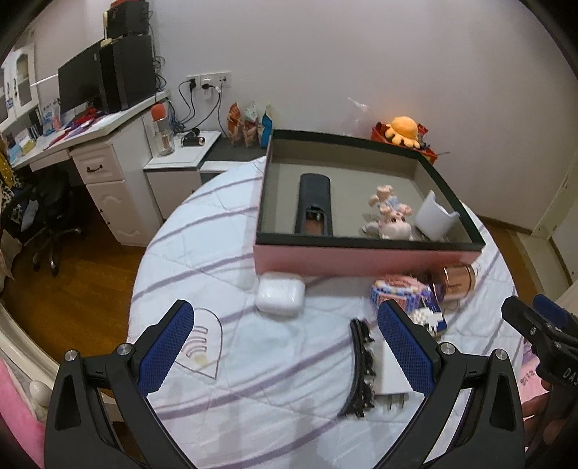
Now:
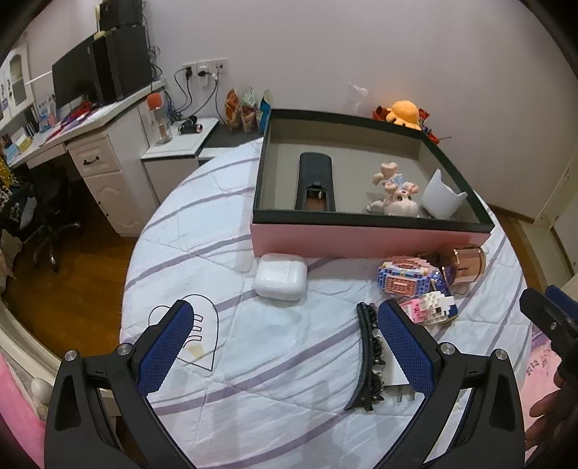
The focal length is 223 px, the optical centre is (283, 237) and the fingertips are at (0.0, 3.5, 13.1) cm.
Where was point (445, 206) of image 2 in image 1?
[438, 225]
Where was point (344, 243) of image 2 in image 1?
[340, 263]
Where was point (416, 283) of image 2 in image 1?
[406, 300]
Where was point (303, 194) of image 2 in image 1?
[302, 215]
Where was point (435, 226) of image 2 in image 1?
[427, 247]
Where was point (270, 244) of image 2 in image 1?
[270, 264]
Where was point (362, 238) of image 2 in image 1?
[357, 259]
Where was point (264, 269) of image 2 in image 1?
[265, 286]
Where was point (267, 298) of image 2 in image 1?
[268, 313]
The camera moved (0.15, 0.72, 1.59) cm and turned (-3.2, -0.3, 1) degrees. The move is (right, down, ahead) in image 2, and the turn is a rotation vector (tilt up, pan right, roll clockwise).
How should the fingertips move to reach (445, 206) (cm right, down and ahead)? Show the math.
In image 1: (438, 225)
Lens distortion: too large to triangulate
Depth by eye: about 22.2 cm
Right of the camera: about 20.2 cm
Down from the camera: about -3.9 cm
From the fingertips = (right, down, depth) - fingertips = (20.2, -3.9, 22.2) - (0.0, 3.5, 13.1) = (20.2, -7.4, 9.1) cm
Would the fingertips close on that exact spot? no
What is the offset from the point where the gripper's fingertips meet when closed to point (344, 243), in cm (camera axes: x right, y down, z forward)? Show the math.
In image 1: (340, 263)
Lens distortion: small
With the camera's turn undone = (340, 263) rotated by (3.2, 0.3, -1) degrees = (341, 249)
Parallax in y = 249 - 243 = 6 px, too small to triangulate
Depth by eye: about 19.5 cm
Right of the camera: about 5.5 cm
Down from the camera: about 0.6 cm
From the fingertips = (right, down, depth) - fingertips = (5.5, 0.6, 19.5) - (0.0, 3.5, 13.1) = (5.5, -2.9, 6.4) cm
Would the fingertips close on that exact spot? no
